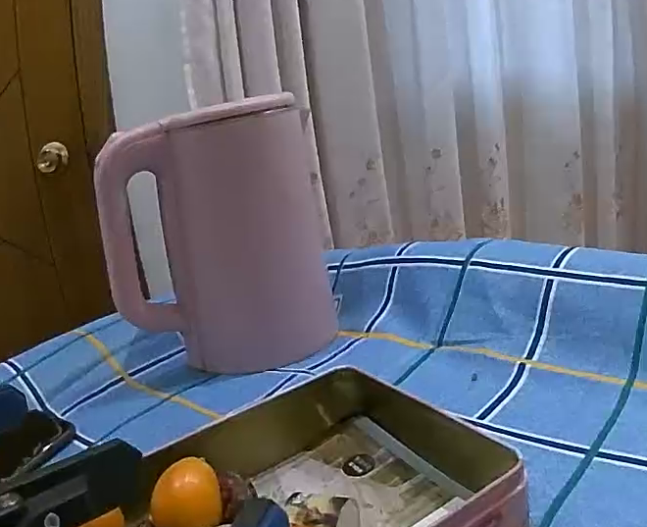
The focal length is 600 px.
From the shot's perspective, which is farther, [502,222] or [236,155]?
[502,222]

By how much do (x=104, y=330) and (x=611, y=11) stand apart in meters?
1.197

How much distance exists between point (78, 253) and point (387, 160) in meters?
0.619

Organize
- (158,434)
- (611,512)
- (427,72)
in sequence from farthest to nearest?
1. (427,72)
2. (158,434)
3. (611,512)

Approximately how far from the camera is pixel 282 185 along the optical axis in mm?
470

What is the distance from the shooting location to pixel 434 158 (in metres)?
1.126

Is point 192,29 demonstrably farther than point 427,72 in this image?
No

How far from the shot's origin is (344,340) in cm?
51.2

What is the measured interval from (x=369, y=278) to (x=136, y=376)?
0.756 ft

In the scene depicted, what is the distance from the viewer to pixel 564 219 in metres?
1.253

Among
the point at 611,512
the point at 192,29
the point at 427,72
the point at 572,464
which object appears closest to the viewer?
the point at 611,512

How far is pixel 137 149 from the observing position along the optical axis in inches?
17.50

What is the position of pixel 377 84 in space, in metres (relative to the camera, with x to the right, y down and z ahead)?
(0.090, -0.337, 1.100)

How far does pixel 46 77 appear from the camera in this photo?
1.018 metres

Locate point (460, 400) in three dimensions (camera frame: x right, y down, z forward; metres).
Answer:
(0.089, 0.090, 0.379)

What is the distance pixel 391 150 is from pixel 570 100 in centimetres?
41.1

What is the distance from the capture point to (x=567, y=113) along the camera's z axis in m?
1.190

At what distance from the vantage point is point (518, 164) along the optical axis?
4.102 ft

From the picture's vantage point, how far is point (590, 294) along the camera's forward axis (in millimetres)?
400

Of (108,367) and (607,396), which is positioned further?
(108,367)

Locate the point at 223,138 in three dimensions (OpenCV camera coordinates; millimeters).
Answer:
(-78, -94, 446)

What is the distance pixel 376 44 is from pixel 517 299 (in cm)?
78.9

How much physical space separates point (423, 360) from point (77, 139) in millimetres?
893
